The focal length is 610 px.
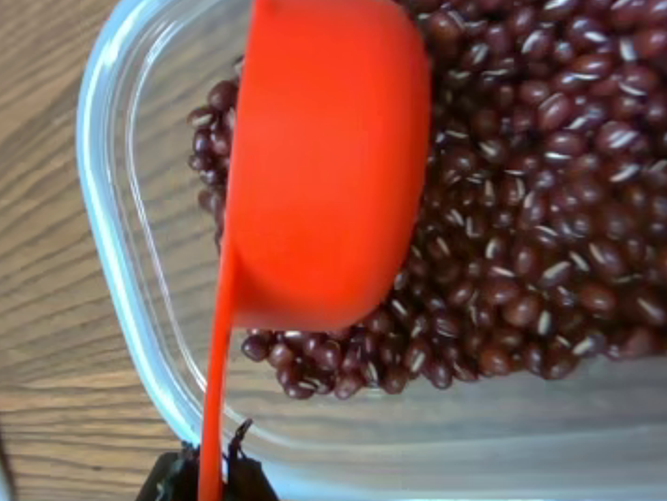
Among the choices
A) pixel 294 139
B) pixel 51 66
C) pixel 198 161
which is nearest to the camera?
pixel 294 139

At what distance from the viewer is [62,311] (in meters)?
0.248

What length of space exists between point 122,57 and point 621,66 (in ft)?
0.328

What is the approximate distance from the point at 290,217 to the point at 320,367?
65 millimetres

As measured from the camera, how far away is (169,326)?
13.9cm

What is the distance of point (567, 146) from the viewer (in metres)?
0.136

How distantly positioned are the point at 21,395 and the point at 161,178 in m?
0.173

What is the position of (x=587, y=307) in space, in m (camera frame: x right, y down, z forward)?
(0.050, 0.012, 0.133)

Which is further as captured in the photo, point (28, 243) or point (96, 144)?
point (28, 243)

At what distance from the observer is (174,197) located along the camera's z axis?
159mm

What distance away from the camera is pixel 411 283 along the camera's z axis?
0.498 ft

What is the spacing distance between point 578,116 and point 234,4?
0.243 feet

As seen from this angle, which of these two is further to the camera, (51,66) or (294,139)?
(51,66)

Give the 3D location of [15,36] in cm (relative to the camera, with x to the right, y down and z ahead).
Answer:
(-13.2, -9.0, 23.6)

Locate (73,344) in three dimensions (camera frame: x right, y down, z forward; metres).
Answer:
(-0.112, 0.041, 0.248)

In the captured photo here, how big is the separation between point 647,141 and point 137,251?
10.7cm

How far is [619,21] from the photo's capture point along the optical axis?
125 millimetres

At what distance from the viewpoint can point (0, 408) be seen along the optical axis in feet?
0.903

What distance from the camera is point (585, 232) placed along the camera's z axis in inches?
5.32

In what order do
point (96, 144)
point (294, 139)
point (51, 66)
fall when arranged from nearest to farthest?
point (294, 139) → point (96, 144) → point (51, 66)

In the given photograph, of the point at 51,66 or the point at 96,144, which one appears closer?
the point at 96,144

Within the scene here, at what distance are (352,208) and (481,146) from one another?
0.201ft

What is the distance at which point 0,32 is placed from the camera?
0.239m
